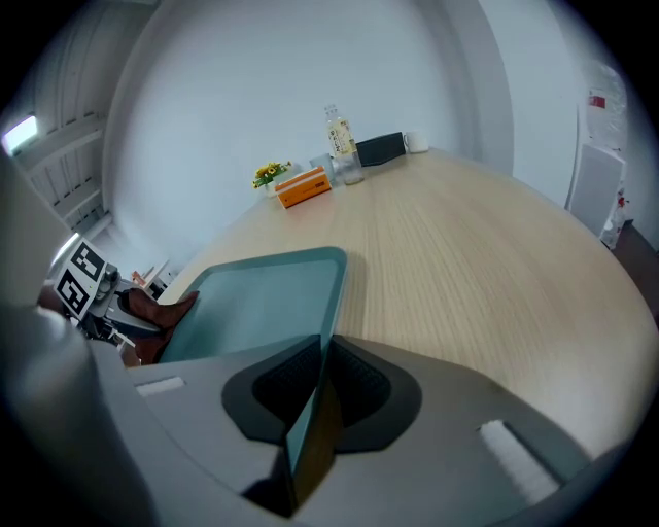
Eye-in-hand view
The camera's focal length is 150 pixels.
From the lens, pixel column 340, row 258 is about 17.7 centimetres away.
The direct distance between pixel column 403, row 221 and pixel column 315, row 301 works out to 15.4 centimetres.
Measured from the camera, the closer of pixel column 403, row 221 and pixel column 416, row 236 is pixel column 416, row 236.
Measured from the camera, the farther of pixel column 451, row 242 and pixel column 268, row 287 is pixel column 268, row 287.
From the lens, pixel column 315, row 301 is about 15.1 centimetres away.
